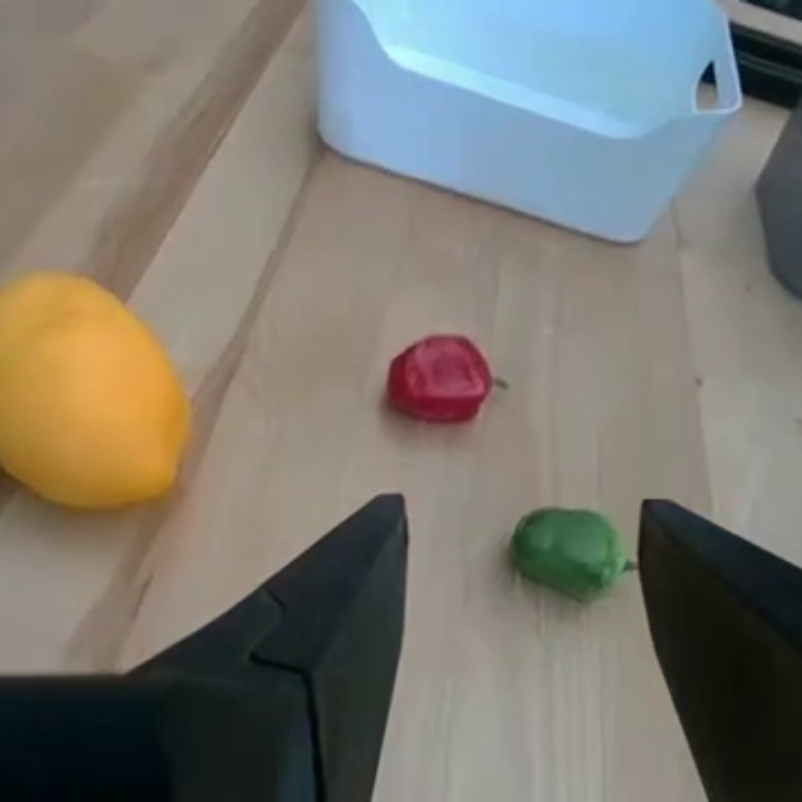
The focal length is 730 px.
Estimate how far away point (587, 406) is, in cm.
29.8
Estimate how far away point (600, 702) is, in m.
0.22
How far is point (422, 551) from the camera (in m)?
0.24
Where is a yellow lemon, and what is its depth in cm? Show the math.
Position in the image: (70, 397)
Endpoints: (2, 288), (143, 499)
Apparent size = sqrt((143 - 2)^2 + (499 - 288)^2) = 254 px
Real size: about 6.9 cm
Depth = focal length * real size / apparent size = 730 * 6.9 / 254 = 19.8 cm
